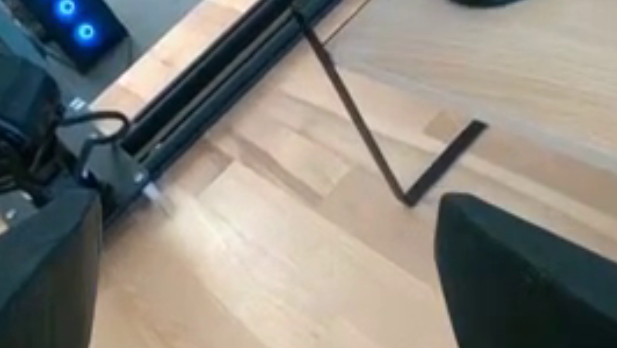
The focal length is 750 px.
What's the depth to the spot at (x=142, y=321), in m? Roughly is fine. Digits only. 0.57
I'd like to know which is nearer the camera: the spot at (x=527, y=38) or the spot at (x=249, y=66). spot at (x=527, y=38)
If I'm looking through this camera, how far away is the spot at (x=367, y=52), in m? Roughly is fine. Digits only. 0.41
